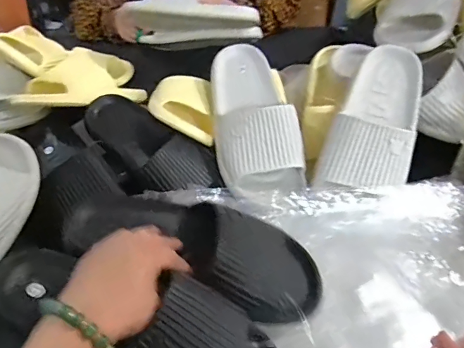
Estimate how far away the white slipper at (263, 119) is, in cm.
56.0
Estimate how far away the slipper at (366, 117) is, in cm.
53.2
